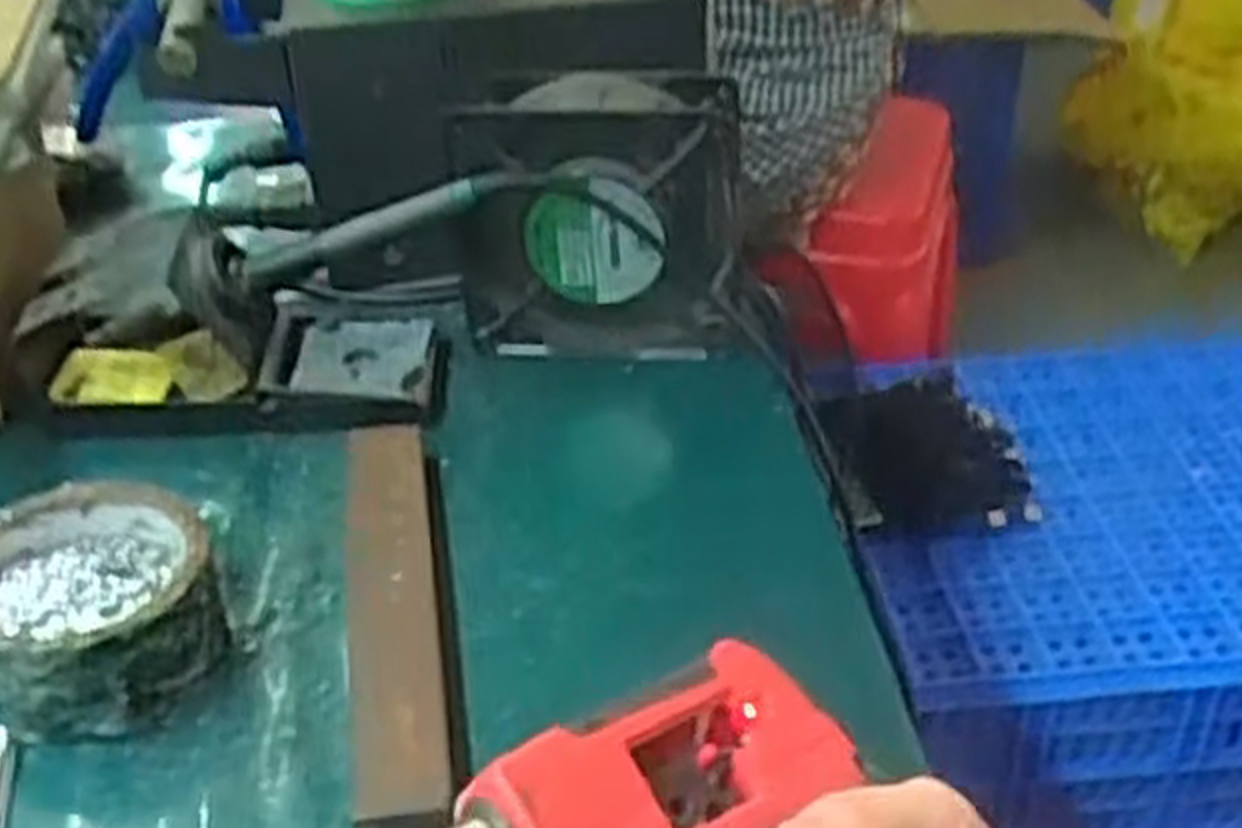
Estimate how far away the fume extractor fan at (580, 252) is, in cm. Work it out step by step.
Opposite edges: (594, 70), (594, 357)
Real size: about 12.1 cm
Size in pixels = 357 - 70 = 287 px
Focal length: about 1410 px
Depth = focal length * real size / size in pixels = 1410 * 12.1 / 287 = 59.4 cm
